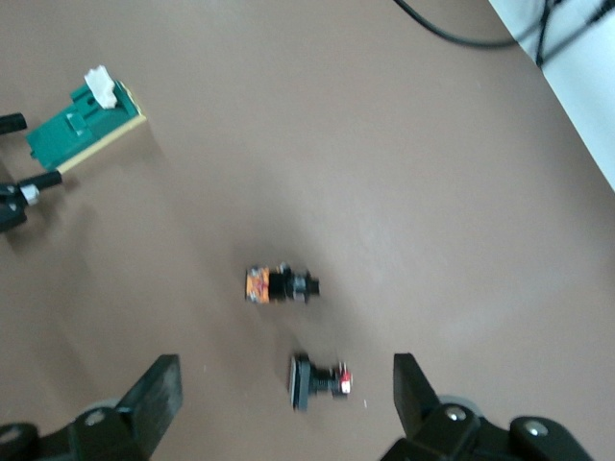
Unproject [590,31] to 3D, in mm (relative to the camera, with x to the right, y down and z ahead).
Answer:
(308, -221, 406)

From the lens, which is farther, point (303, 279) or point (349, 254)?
point (349, 254)

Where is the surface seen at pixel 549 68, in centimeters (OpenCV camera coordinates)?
(26.8, -18.3, 41.3)

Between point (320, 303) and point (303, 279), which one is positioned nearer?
point (303, 279)

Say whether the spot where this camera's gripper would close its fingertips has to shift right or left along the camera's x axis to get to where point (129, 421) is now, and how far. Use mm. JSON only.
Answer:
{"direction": "left", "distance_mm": 44}

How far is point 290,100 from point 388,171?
13.7 cm

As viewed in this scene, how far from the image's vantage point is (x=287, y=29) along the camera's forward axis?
1.393ft

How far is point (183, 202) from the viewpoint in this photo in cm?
42.4

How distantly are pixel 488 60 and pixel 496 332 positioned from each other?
1.001 feet

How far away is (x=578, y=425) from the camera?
1.313ft

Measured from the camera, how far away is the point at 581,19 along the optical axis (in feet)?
1.334

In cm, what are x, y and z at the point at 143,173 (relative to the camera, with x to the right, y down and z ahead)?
(-19.2, -6.8, 42.7)

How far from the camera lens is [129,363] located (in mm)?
421

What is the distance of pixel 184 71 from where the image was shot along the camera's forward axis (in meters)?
0.427

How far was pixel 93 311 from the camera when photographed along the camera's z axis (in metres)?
0.424

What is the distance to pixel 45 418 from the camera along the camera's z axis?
42.3 centimetres

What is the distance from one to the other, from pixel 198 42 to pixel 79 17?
146 mm

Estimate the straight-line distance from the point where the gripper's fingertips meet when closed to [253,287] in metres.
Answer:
0.234

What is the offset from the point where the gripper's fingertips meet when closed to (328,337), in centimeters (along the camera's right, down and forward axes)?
(3.1, 5.8, 24.9)

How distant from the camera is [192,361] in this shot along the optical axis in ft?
1.371

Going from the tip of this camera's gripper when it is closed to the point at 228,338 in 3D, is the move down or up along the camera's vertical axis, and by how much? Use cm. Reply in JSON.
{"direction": "down", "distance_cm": 6.0}

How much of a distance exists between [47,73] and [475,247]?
533 millimetres

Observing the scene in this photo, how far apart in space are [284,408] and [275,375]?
0.127 ft

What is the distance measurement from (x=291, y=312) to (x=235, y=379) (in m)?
0.098
